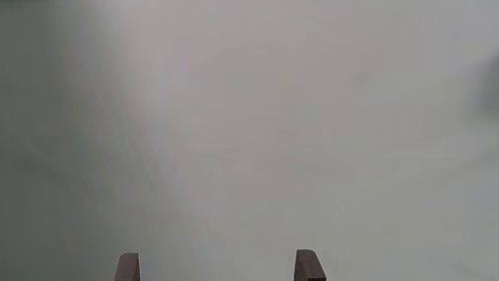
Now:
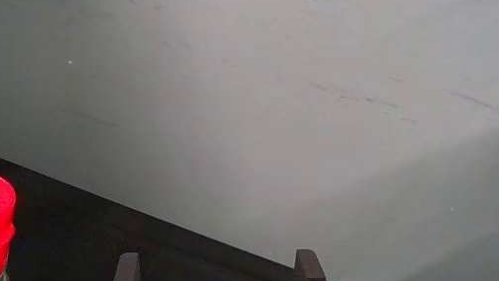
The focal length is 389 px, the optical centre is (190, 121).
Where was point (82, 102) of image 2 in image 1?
[76, 279]
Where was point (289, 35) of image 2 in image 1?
[277, 212]
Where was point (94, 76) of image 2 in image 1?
[90, 253]
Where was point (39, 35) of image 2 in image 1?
[39, 212]
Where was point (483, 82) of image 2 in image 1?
[471, 254]
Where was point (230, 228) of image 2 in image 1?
out of view
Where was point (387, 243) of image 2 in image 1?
out of view
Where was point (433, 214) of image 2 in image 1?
out of view
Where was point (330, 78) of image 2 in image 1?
[320, 253]
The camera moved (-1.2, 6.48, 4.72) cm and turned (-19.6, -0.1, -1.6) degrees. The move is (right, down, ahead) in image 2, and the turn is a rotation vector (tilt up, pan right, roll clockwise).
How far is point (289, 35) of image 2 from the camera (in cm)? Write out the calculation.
Same point in image 1: (277, 212)
Lens distortion: small
Without the rotation = (277, 212) rotated by (19.6, 0.1, 1.6) degrees = (275, 80)
Shift in y = 80 − 35 = 45 px
Pixels from centre = 80 − 121 = -41 px
Depth = (focal length × move down − pixels from centre × move ahead) / shift = (389 × 6.48 − (-41) × 4.72) / 45 = (2520.72 − (-193.52)) / 45 = 2714.24 / 45 = 60.3 cm
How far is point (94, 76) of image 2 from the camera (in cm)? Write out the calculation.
Same point in image 1: (90, 253)
Lens distortion: small
Without the rotation = (90, 253) rotated by (19.6, 0.1, 1.6) degrees = (94, 113)
Shift in y = 113 − 76 = 37 px
Pixels from centre = 113 − 121 = -8 px
Depth = (focal length × move down − pixels from centre × move ahead) / shift = (389 × 6.48 − (-8) × 4.72) / 37 = (2520.72 − (-37.76)) / 37 = 2558.48 / 37 = 69.1 cm
